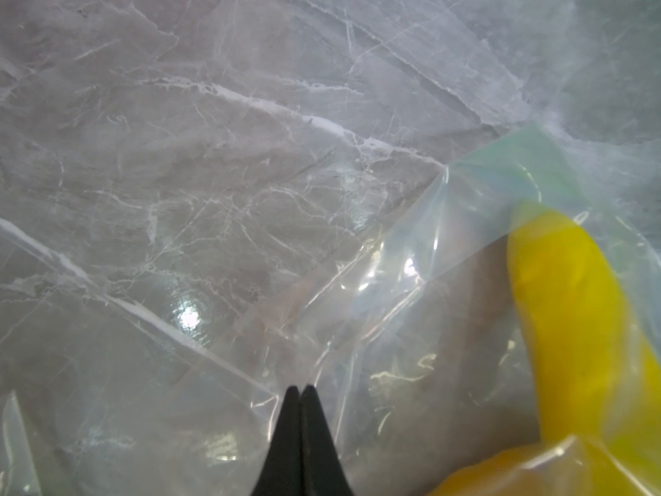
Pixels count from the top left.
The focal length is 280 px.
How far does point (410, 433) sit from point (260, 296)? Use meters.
0.094
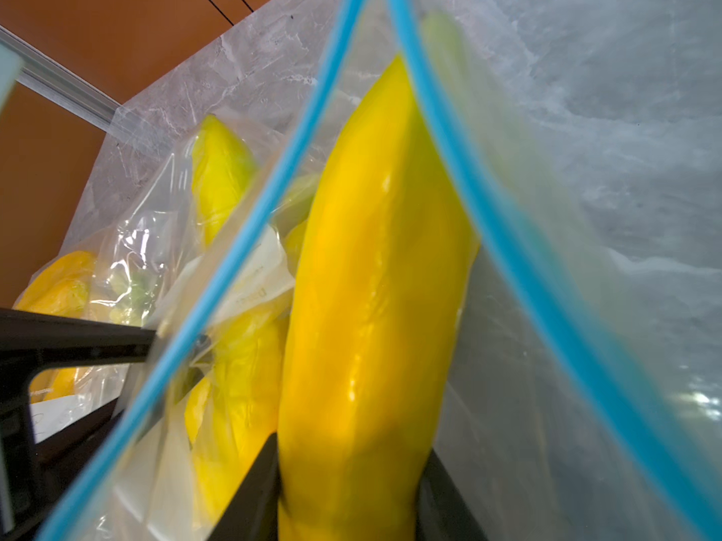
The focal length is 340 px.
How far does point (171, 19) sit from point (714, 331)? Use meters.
0.580
